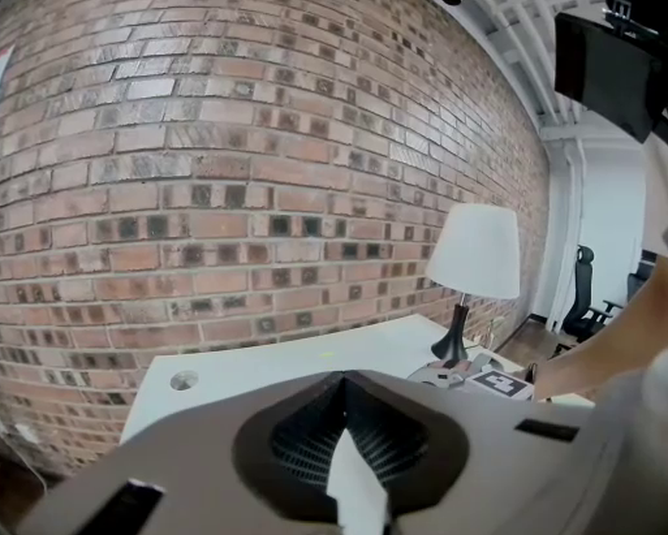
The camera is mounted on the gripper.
Going straight from the lamp at pixel 474,251 to point 348,405 covers 36.1 cm.
In camera coordinates, the lamp at pixel 474,251 has a depth of 32.4 cm.
Between point 444,152 and point 313,363, the one more in the foreground is point 313,363.
Seen from the camera, of point 288,158 and point 400,164 the further one is point 400,164.
Point 348,405 and point 388,259 differ in depth, and the closer of them is point 348,405.
